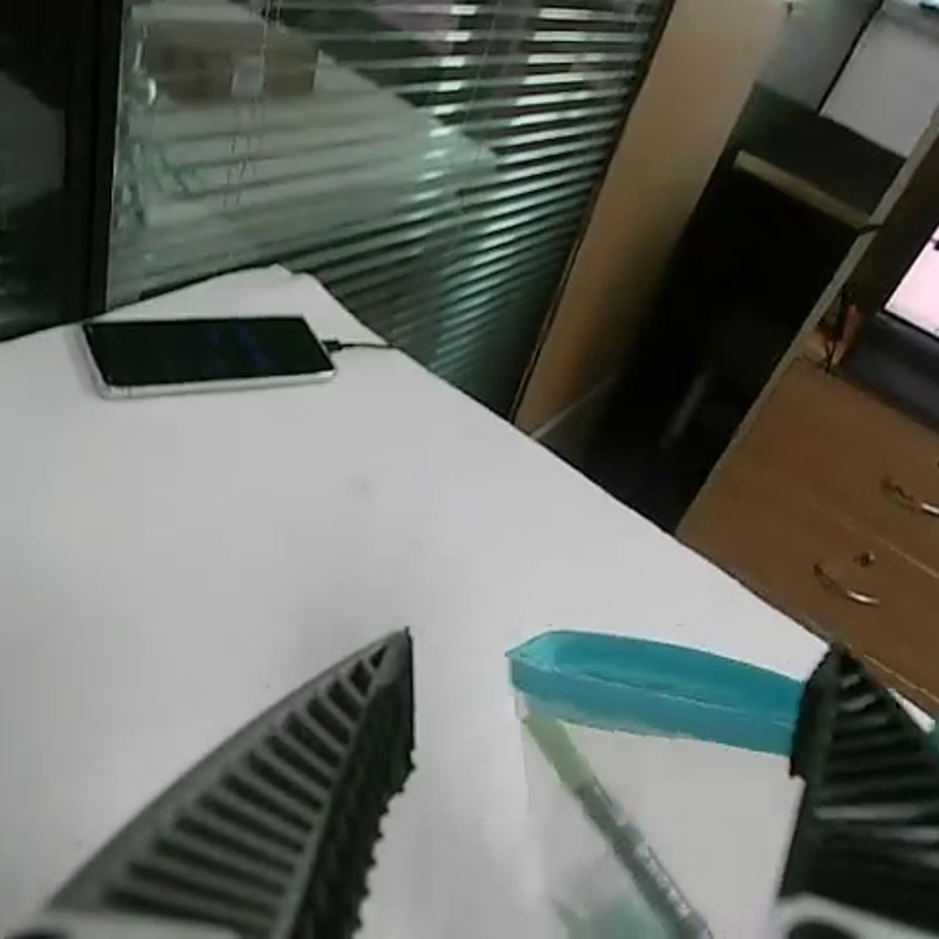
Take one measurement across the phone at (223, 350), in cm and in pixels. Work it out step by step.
True span ≈ 16.8 cm
Edges: (93, 355), (324, 347)
Apparent span = √((324 − 93)² + (355 − 347)²) = 231 px
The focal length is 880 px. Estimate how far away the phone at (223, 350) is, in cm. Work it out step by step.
Distance from the camera = focal length × true span ÷ apparent span = 880 × 16.8 ÷ 231 = 64.0 cm
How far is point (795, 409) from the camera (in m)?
1.285
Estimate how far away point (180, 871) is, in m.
0.084
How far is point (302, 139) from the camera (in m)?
0.774
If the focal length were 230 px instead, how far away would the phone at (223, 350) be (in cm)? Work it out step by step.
Distance from the camera = focal length × true span ÷ apparent span = 230 × 16.8 ÷ 231 = 16.7 cm
